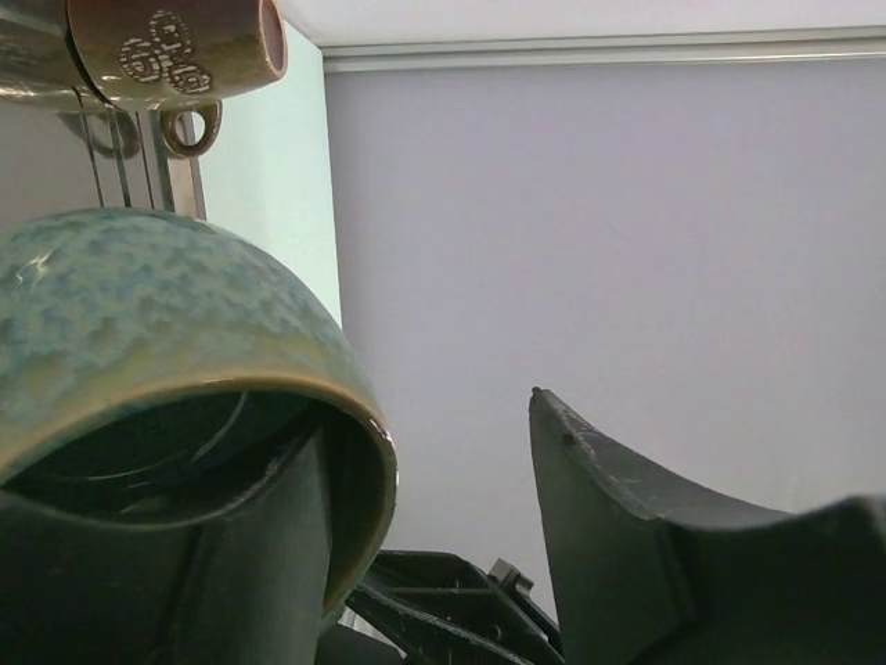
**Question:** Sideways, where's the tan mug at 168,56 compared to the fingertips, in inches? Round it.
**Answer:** 5 inches left

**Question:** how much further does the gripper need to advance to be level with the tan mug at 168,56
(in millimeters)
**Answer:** approximately 186 millimeters

